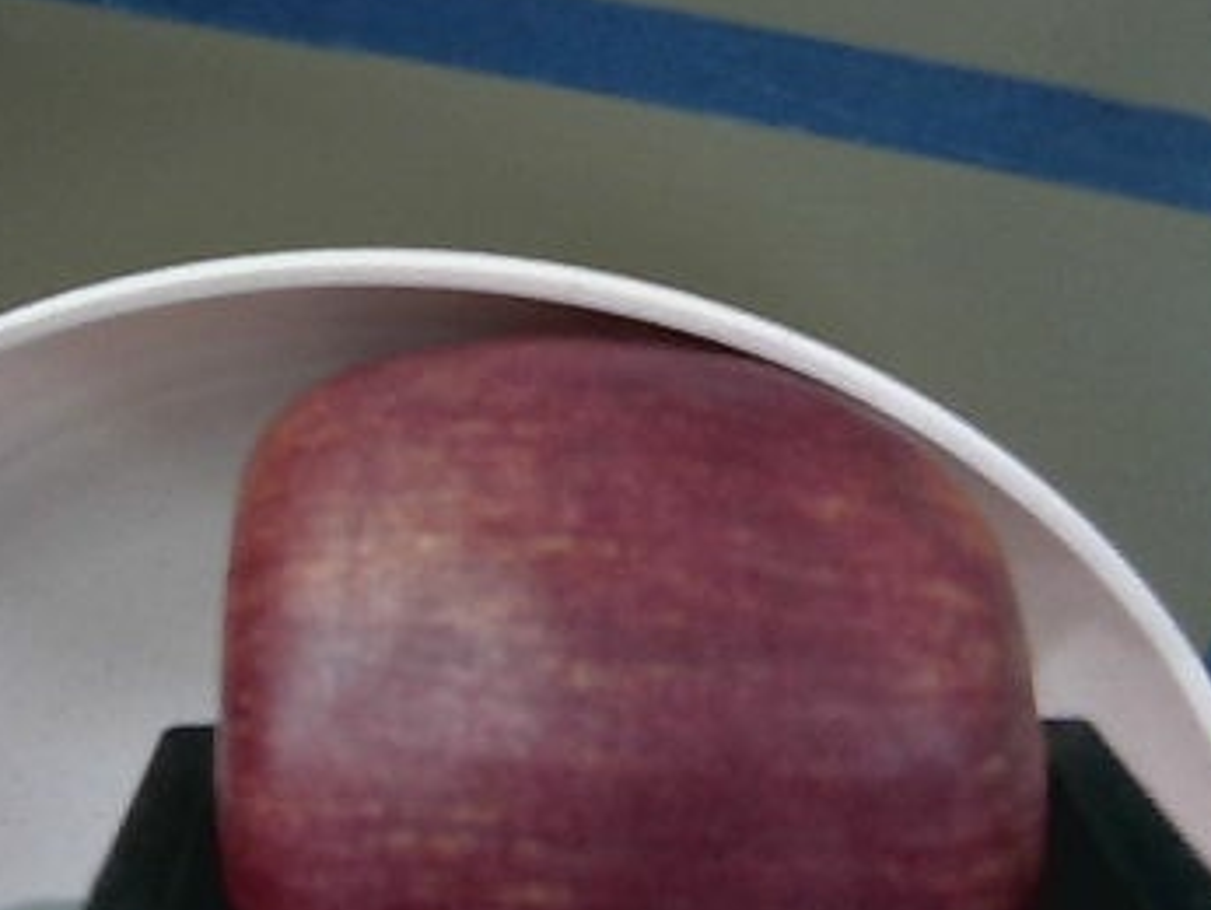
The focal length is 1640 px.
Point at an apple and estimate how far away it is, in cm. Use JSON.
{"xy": [631, 771], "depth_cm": 12.1}
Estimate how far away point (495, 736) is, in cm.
12.0
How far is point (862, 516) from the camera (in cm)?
13.2
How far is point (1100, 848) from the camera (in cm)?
12.5
